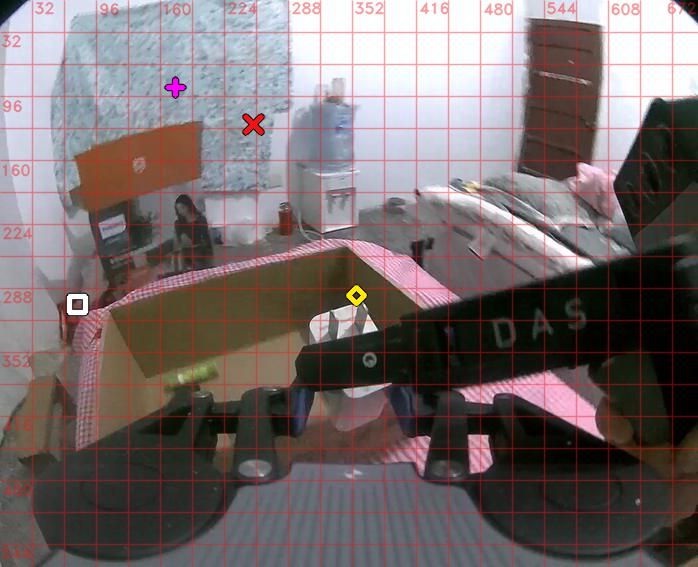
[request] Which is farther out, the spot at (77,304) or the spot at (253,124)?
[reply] spot at (253,124)
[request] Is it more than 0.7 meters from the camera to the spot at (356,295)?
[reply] No
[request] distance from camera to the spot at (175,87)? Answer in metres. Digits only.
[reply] 1.21
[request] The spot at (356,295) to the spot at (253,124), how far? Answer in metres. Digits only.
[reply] 1.54
